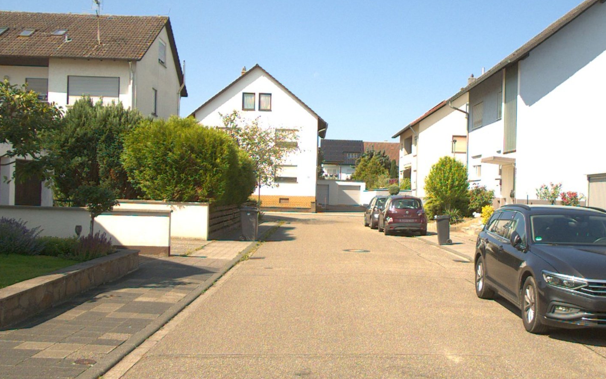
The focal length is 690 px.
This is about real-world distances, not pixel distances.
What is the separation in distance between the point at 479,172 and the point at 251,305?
30460 millimetres

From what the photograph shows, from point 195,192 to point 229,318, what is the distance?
13498 millimetres

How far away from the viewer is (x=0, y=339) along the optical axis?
7.06 m

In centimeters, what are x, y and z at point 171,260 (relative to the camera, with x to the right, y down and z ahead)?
(-281, 146, 1493)

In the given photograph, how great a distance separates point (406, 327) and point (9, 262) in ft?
21.6

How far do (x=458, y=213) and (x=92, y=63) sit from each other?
19.2 metres

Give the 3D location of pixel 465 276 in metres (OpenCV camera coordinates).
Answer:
(3.27, 1.67, 13.75)

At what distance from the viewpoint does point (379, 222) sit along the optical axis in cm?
3168

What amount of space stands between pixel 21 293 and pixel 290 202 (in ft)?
161

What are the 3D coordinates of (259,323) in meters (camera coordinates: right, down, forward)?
(-0.53, 1.55, 8.37)

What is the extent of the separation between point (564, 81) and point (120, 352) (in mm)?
26700

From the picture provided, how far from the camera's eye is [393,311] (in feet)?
30.1

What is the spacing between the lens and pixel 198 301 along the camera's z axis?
10.1 m

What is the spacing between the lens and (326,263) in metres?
15.5

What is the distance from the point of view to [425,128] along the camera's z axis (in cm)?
5687

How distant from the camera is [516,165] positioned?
29.4 meters

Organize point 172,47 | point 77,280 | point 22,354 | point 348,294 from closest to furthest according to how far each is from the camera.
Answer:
point 22,354, point 77,280, point 348,294, point 172,47

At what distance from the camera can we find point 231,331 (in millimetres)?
7934

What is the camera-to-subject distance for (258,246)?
20.9 m

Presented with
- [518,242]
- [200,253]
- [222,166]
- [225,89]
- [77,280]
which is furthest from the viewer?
[225,89]

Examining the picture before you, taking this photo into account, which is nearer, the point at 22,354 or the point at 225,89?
the point at 22,354

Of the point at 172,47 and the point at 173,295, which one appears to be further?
the point at 172,47

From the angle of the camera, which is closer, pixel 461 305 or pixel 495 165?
pixel 461 305
